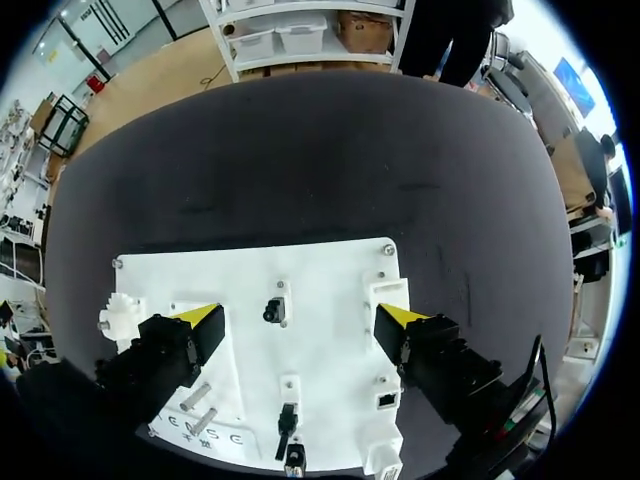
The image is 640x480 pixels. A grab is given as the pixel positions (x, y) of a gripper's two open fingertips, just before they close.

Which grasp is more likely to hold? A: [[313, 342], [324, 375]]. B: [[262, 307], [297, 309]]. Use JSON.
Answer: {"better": "B", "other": "misses"}

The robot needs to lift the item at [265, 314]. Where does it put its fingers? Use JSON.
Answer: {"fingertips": [[258, 309], [301, 310]]}

